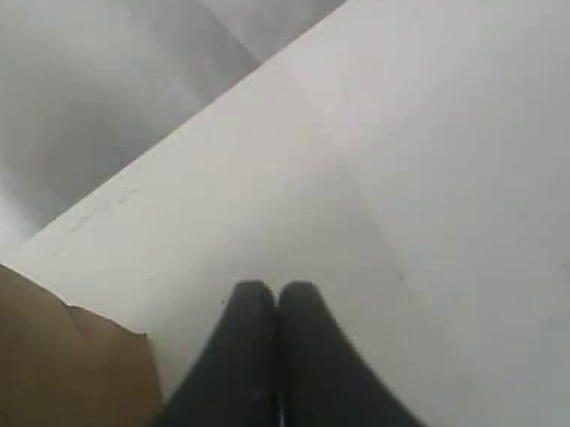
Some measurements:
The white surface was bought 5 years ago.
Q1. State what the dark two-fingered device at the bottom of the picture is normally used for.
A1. It is normally used for gripping and picking up objects.

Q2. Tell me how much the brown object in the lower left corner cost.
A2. I can't tell its price from the photo.

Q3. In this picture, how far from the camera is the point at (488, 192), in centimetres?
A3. In this image, the depth of the point at (488, 192) is roughly 41.3 cm.

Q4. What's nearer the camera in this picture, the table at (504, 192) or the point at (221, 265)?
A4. Weighing the table at (504, 192) against the point at (221, 265) for camera distance, the nearer is the table at (504, 192).

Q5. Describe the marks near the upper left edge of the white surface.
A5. faint grey scuffs

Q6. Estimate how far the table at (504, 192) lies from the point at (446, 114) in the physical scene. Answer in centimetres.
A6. Taking depth into account, the point at (446, 114) and the table at (504, 192) are 7.6 cm apart.

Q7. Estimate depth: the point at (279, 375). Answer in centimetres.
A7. The depth of the point at (279, 375) is 9.8 cm.

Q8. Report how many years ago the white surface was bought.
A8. 5 years ago

